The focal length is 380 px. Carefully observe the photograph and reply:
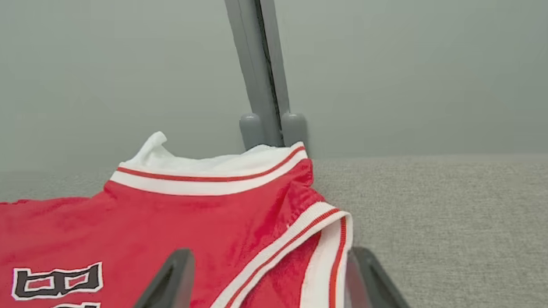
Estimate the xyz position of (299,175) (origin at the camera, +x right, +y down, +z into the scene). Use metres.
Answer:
(0.017, 0.015, 0.260)

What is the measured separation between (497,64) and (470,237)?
1.370 ft

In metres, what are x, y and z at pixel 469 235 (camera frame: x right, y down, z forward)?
(0.112, 0.046, 0.218)

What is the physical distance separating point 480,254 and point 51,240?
0.277 metres

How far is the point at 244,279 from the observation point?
0.202 meters

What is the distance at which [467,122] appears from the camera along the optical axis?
1.969 ft

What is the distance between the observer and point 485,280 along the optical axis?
189 mm

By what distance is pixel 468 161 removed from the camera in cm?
28.8

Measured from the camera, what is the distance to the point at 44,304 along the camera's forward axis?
0.215m

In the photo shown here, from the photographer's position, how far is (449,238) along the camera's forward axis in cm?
21.6

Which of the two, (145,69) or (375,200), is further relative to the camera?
(145,69)

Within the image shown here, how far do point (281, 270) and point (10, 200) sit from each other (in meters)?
0.291

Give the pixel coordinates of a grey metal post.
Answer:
(252, 31)

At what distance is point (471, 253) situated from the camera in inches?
8.06

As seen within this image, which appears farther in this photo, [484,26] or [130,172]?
[484,26]

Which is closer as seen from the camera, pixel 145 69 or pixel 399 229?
pixel 399 229

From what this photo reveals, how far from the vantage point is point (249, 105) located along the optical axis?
0.637 metres

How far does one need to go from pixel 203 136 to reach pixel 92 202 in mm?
406
